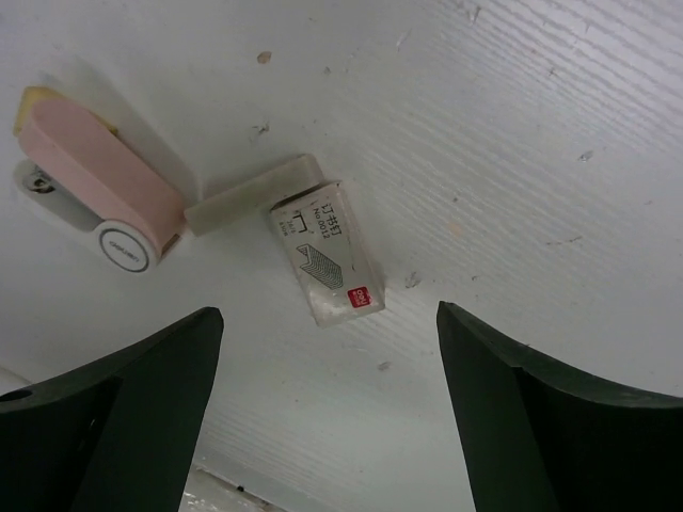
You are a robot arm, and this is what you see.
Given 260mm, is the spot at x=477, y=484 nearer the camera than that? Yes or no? yes
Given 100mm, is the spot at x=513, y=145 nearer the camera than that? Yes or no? no
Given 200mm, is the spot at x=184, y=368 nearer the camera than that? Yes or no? yes
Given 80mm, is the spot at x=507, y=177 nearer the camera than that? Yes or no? no
